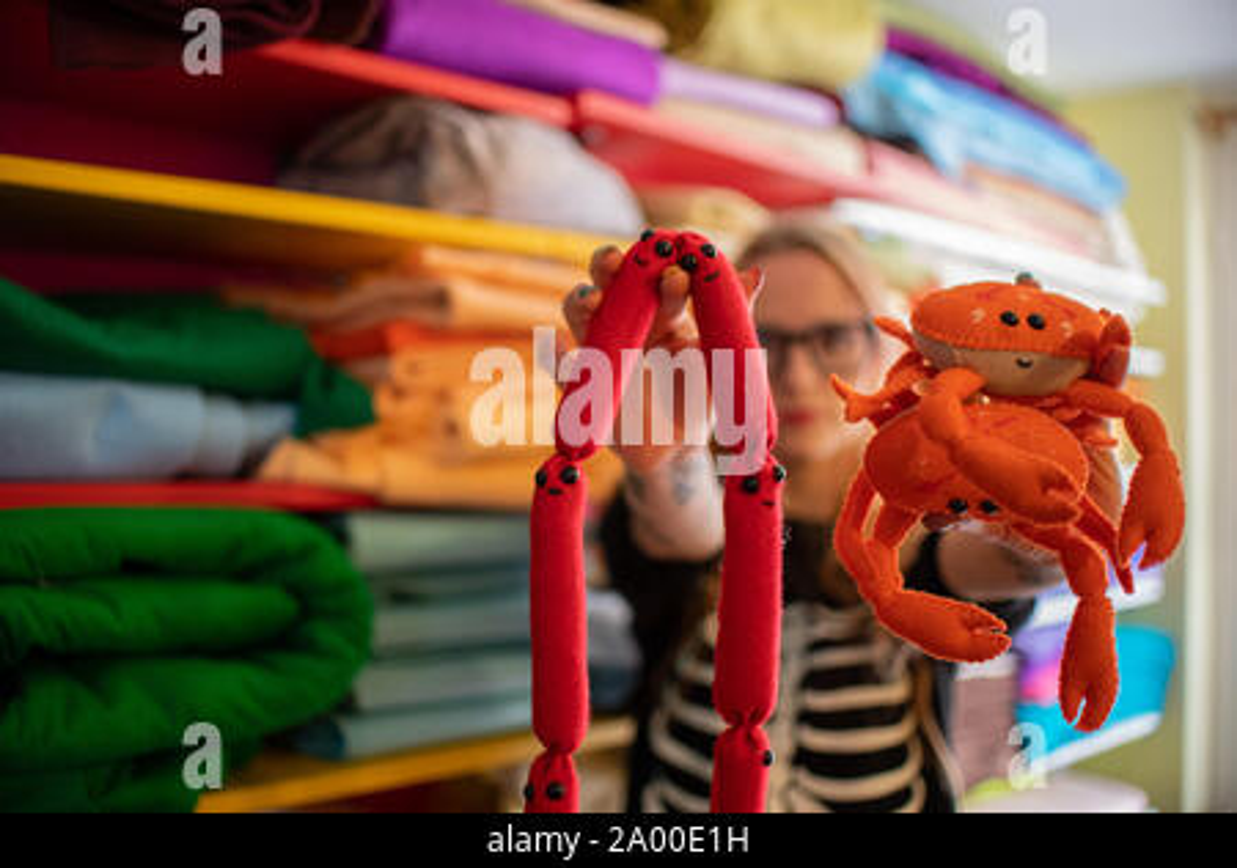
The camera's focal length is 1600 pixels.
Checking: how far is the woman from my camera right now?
About 2.04 m.
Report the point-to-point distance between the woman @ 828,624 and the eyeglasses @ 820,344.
~0.45 m
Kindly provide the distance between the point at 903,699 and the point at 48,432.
Approximately 1.22 m.
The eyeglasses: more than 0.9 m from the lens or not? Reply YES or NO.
YES
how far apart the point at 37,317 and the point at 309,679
0.63 m
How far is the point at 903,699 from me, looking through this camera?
About 2.04 m from the camera.
